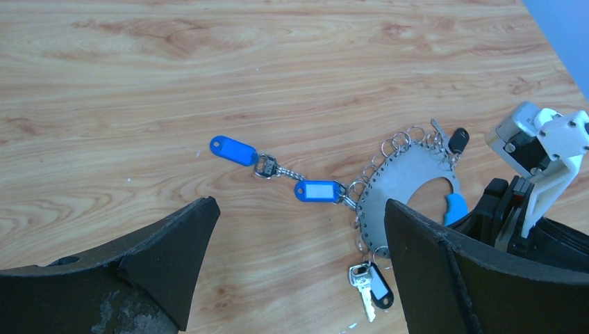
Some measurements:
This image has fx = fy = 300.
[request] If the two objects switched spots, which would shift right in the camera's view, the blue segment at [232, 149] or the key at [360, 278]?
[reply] The blue segment.
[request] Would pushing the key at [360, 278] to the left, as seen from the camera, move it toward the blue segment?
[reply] Yes.
